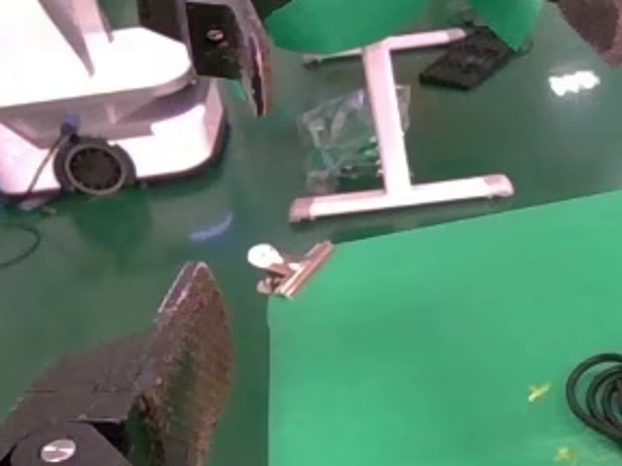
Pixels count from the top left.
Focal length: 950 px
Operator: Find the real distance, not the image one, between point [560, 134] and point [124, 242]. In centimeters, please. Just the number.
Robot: 106
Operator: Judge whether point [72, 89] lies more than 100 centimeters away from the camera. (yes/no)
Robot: yes
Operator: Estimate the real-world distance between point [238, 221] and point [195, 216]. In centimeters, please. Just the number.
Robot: 11
